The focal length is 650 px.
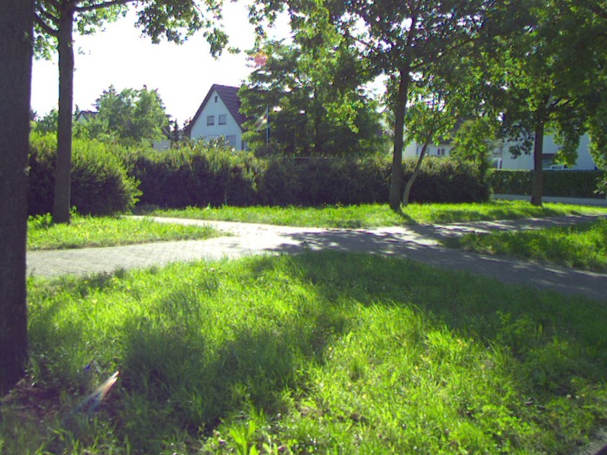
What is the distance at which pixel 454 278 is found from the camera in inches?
342

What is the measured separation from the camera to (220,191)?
85.6ft

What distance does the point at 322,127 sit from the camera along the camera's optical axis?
43607mm

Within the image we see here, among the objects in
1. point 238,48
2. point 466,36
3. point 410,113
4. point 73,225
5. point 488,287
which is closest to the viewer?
point 488,287

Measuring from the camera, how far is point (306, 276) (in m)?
8.01

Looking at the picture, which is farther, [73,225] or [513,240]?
[513,240]

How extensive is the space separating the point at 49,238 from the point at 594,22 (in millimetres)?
11241

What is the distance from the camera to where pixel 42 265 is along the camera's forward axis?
7815 millimetres

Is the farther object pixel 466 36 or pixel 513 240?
pixel 466 36

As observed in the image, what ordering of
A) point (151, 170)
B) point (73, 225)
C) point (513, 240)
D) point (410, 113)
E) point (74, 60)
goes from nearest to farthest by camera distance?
point (73, 225) → point (74, 60) → point (513, 240) → point (151, 170) → point (410, 113)

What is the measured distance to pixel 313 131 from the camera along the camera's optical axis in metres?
45.1

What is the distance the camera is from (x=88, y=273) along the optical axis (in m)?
7.01

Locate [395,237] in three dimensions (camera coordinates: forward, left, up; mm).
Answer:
(13805, -1776, -178)

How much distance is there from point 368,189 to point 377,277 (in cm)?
2382

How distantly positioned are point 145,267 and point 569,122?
80.3 feet

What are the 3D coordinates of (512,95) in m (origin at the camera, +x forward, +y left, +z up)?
(32.54, -9.41, 5.96)

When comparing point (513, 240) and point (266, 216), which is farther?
point (266, 216)

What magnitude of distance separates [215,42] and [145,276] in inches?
349

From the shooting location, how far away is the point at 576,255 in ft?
40.6

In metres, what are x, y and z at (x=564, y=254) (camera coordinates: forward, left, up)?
(12.54, -4.38, -0.41)

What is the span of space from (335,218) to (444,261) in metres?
7.58

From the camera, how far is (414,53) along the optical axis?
1858 cm

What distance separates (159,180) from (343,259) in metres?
16.5
